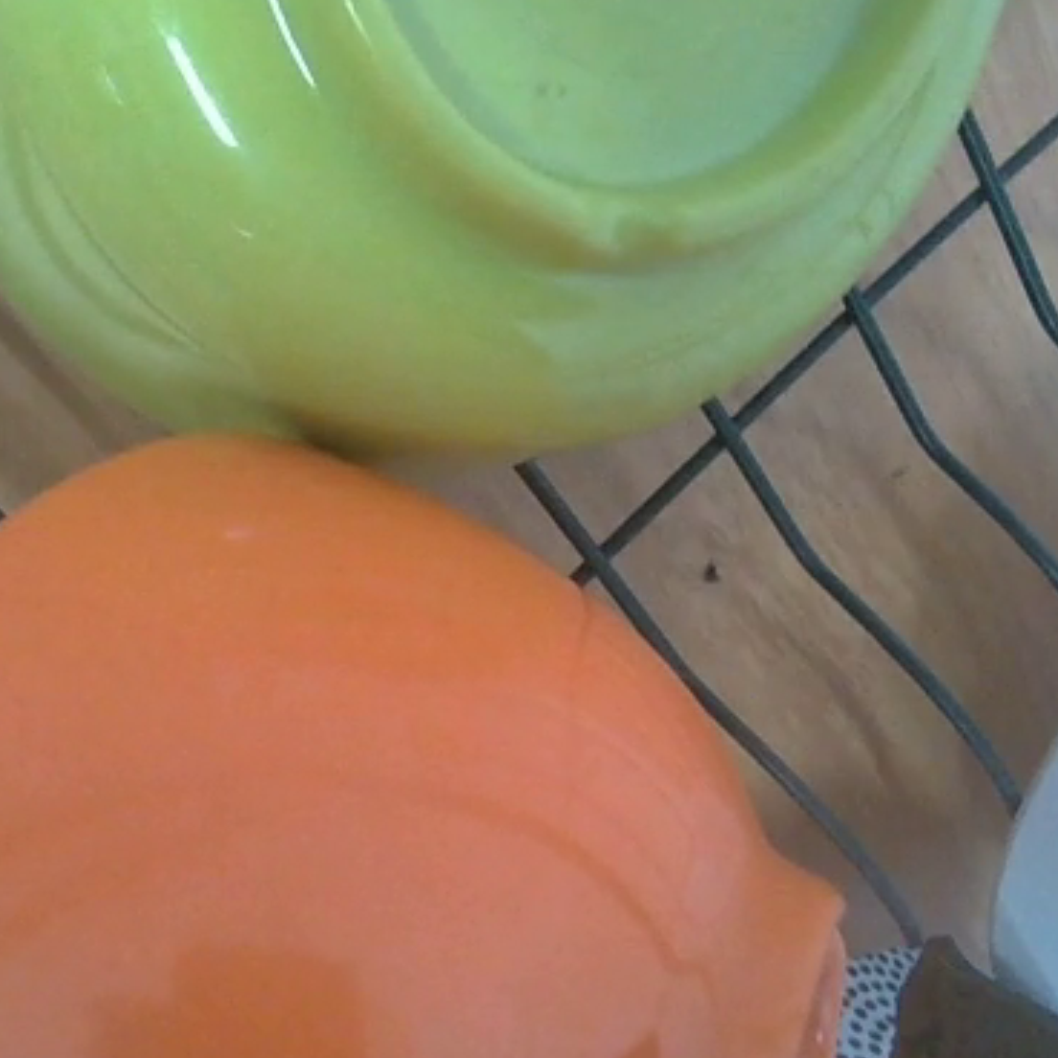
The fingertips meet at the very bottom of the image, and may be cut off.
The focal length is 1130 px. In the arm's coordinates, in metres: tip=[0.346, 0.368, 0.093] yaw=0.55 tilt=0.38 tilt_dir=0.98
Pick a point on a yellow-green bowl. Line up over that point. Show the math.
Yellow-green bowl: at (429, 188)
Where the gripper would land: (370, 1039)
Error right in the picture ≈ 0.009 m
Error up in the picture ≈ 0.068 m
Picture right, in the arm's axes = (cos(yaw), sin(yaw)) = (cos(0.55), sin(0.55)) = (0.853, 0.523)
Picture up, in the arm's axes = (-sin(yaw), cos(yaw)) = (-0.523, 0.853)
Move = error right × picture right + error up × picture up = 0.009 × (0.853, 0.523) + 0.068 × (-0.523, 0.853) = (-0.028, 0.063) m
New position = tip + move = (0.346, 0.368) + (-0.028, 0.063) = (0.318, 0.431) m
Length of the move = √((-0.028)² + 0.063²) = 0.069 m
Already lined up (within 0.02 m)? 0.069 ≥ 0.02, so no
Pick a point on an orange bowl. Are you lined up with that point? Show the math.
Orange bowl: at (228, 935)
Where the gripper would land: (370, 1039)
Error right in the picture ≈ -0.015 m
Error up in the picture ≈ 0.022 m
Picture right, in the arm's axes = (cos(yaw), sin(yaw)) = (cos(0.55), sin(0.55)) = (0.853, 0.523)
Picture up, in the arm's axes = (-sin(yaw), cos(yaw)) = (-0.523, 0.853)
Move = error right × picture right + error up × picture up = -0.015 × (0.853, 0.523) + 0.022 × (-0.523, 0.853) = (-0.024, 0.011) m
New position = tip + move = (0.346, 0.368) + (-0.024, 0.011) = (0.322, 0.379) m
Length of the move = √((-0.024)² + 0.011²) = 0.026 m
Lined up (within 0.02 m)? 0.026 ≥ 0.02, so no
